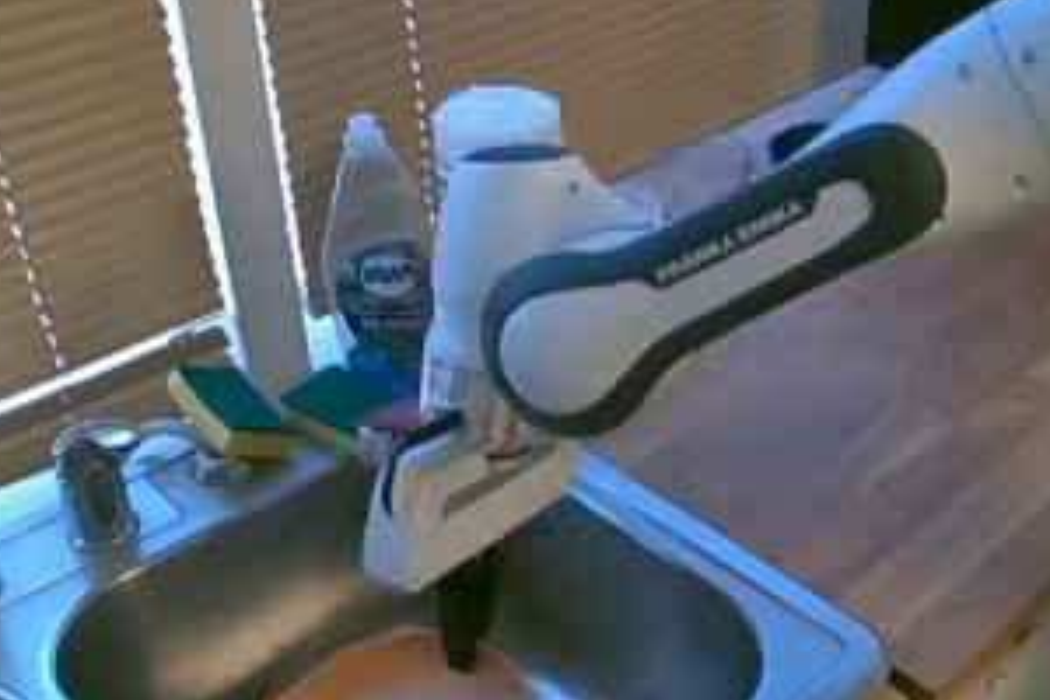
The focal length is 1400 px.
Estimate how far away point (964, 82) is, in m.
0.703
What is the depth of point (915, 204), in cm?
69.0
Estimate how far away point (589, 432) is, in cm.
75.0
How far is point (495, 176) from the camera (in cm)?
81.7
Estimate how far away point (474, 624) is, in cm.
91.9
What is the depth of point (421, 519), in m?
0.815
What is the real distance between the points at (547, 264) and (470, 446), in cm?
16.7
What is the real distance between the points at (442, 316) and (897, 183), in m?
0.301
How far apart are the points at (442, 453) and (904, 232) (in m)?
0.310
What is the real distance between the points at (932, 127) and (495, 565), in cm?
42.4
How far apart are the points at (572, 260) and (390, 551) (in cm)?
21.9
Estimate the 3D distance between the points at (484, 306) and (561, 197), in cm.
7.9
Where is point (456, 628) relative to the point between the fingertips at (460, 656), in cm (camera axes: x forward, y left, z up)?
-1.8, 0.0, 2.3
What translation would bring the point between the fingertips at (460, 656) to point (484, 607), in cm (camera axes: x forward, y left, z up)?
-1.0, -1.7, 3.5
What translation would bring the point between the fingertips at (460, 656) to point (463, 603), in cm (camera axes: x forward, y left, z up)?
-3.0, -0.6, 4.2
